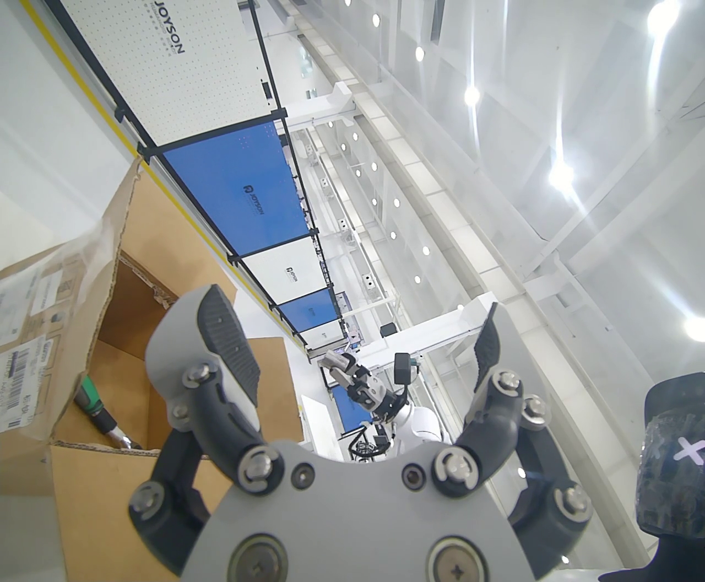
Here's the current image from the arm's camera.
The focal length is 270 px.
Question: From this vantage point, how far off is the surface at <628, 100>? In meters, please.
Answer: The camera is 3.071 m from the surface at <628, 100>.

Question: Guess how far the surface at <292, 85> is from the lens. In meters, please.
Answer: Looks like 8.151 m.

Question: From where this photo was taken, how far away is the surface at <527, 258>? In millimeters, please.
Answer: Roughly 5491 mm from the viewpoint.

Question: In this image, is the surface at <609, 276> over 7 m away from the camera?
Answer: no

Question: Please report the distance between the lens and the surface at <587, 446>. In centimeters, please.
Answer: The camera is 447.3 cm from the surface at <587, 446>.

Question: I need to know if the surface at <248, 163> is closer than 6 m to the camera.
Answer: yes

